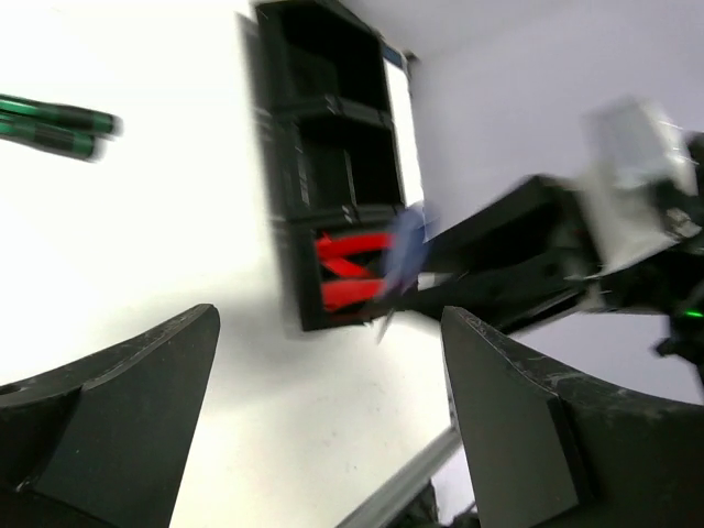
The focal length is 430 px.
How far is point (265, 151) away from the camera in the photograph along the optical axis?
48.8 centimetres

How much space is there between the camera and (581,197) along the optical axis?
233 mm

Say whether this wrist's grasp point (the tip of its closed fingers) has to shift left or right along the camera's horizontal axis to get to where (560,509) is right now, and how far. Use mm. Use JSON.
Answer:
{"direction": "right", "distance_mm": 42}

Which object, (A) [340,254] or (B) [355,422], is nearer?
(A) [340,254]

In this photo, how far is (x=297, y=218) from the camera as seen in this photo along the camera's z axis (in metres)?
0.466

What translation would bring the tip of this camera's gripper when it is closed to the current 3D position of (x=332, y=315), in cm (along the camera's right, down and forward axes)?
(-0.7, 3.6, 33.9)

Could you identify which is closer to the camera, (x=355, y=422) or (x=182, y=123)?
(x=182, y=123)

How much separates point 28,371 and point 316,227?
0.280 meters

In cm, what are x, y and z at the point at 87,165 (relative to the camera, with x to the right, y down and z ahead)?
(-19.9, -8.0, 33.3)

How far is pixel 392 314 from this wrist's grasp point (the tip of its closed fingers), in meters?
0.131

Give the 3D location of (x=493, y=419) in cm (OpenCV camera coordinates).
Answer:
(3.5, 3.5, 9.9)

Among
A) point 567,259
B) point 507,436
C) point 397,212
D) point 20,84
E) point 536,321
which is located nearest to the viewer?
point 507,436

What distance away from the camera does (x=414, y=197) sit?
0.776m

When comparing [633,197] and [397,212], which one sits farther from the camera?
[397,212]

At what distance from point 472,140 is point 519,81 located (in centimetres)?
12.3

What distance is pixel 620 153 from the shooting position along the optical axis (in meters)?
0.186

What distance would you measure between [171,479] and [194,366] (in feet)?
0.100

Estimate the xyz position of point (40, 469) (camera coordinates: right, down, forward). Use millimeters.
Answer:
(-47, 31, 66)

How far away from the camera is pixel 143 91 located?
376 millimetres

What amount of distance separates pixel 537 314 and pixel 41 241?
33.3 centimetres

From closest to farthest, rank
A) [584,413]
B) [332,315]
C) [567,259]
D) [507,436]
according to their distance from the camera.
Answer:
[584,413] < [507,436] < [567,259] < [332,315]

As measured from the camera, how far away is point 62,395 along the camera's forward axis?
0.073 meters

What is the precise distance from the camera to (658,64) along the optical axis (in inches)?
25.06

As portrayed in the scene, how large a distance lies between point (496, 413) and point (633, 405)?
35 mm

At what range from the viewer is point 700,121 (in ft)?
2.019

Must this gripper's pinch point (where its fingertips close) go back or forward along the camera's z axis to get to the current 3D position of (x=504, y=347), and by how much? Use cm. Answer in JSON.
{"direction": "back", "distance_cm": 4.6}

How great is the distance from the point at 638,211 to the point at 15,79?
39.6cm
